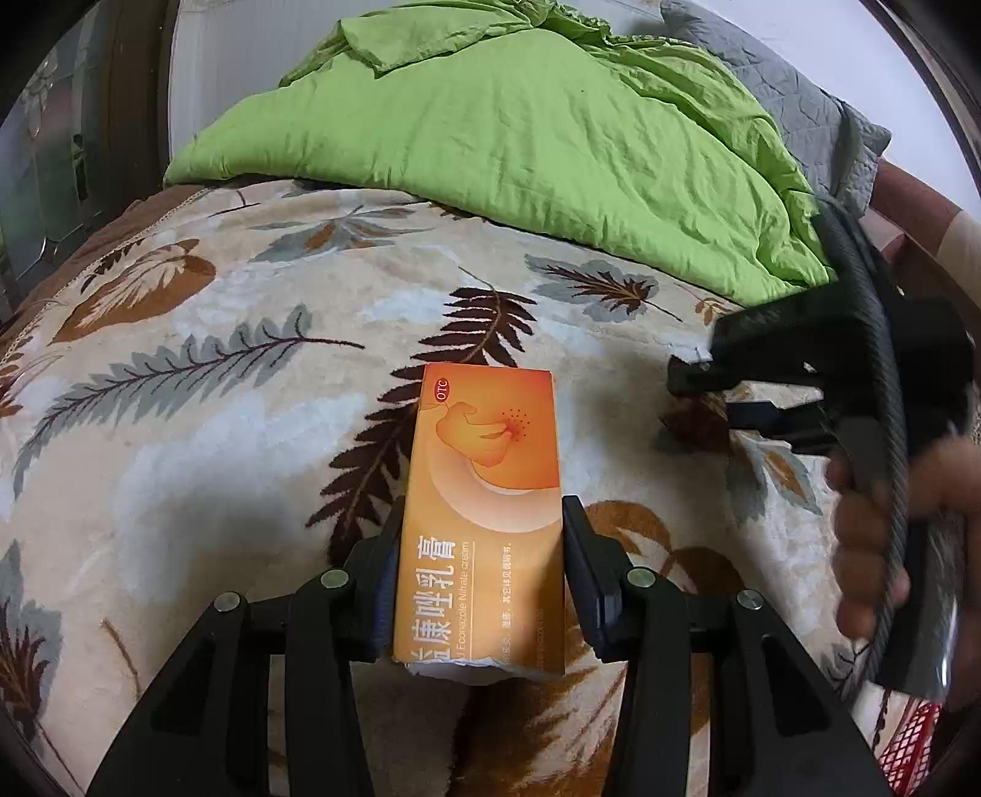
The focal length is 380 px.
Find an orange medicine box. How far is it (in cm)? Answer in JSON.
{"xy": [478, 596], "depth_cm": 8.6}
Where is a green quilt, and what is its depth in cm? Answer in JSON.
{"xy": [512, 111], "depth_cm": 35.8}
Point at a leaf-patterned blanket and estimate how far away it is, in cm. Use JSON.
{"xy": [206, 405], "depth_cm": 14.6}
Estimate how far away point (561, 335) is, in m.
0.25
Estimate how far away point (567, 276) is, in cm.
33.1
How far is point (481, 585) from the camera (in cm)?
8.8
